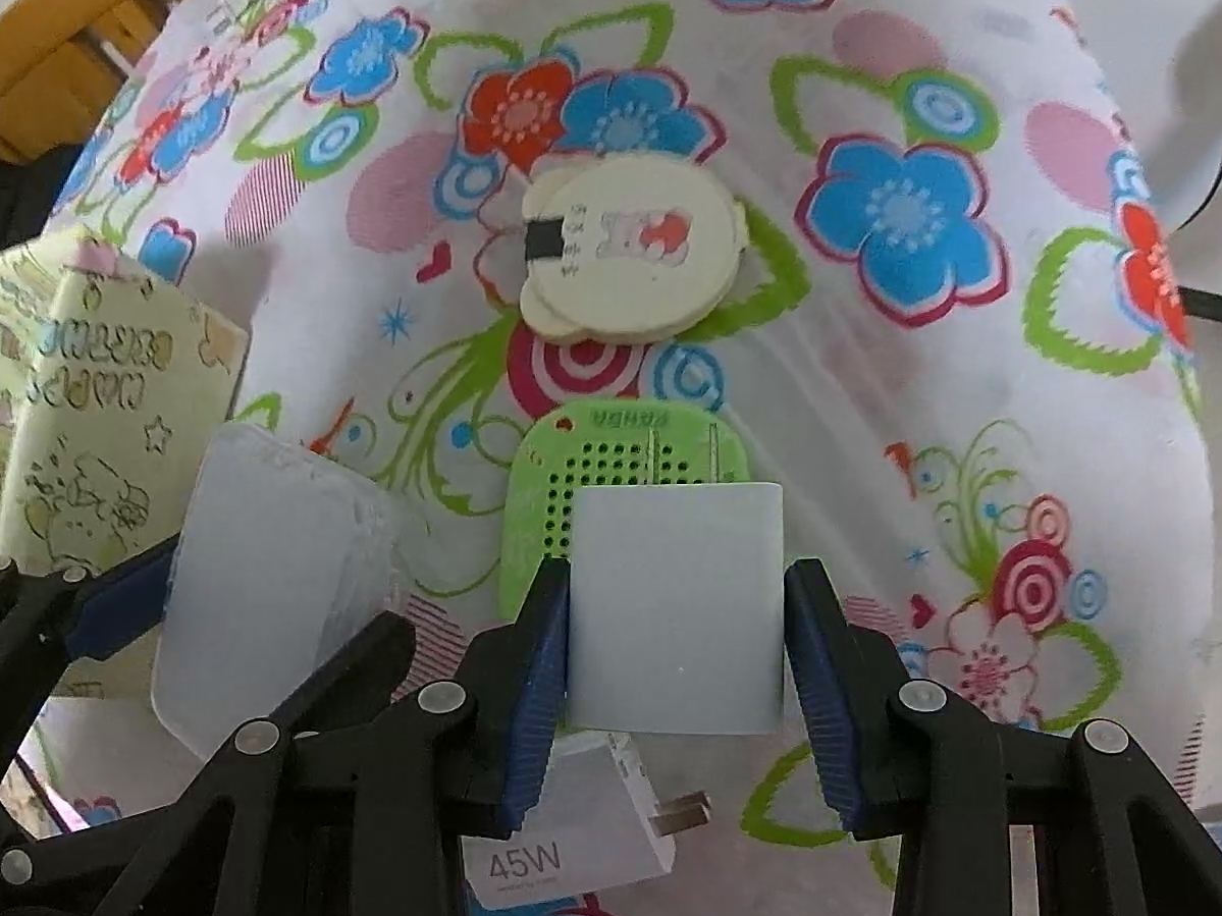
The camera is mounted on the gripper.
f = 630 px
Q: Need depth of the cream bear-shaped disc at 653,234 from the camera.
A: approximately 203 mm
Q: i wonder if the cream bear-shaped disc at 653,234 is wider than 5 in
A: no
